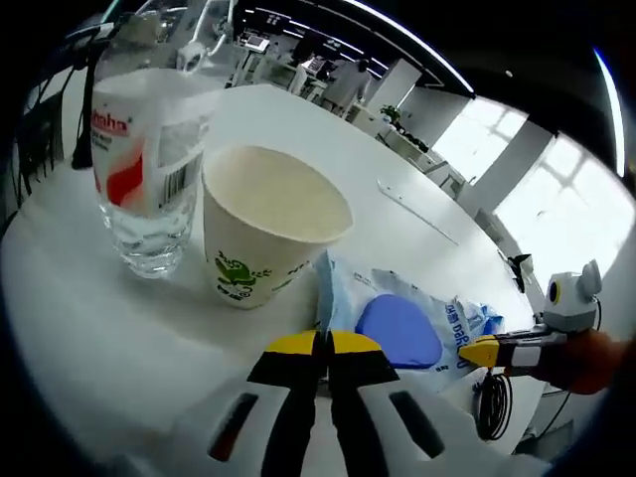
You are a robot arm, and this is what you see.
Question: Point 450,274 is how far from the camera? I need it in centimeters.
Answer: approx. 33.3 cm

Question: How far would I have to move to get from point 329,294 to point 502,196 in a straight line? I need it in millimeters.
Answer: approx. 3175 mm

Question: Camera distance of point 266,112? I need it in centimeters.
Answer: approx. 40.3 cm

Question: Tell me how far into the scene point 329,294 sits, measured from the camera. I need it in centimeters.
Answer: approx. 14.3 cm

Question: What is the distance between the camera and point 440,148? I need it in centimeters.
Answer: approx. 360.6 cm

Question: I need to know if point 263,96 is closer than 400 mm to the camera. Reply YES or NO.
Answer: NO

